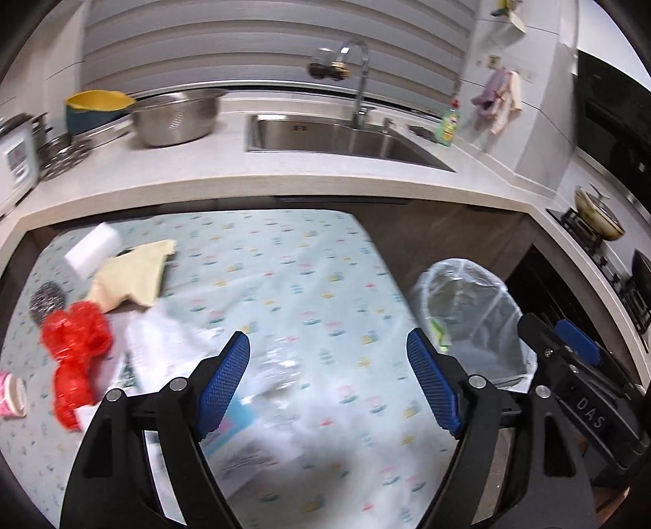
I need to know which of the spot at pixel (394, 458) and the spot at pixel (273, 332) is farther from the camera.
The spot at pixel (273, 332).
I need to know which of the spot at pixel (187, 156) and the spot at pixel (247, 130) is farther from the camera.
The spot at pixel (247, 130).
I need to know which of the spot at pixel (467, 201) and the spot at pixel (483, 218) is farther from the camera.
The spot at pixel (483, 218).
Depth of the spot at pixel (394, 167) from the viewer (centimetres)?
52.3 cm.
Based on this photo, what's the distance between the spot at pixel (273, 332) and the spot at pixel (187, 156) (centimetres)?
39.4 cm.
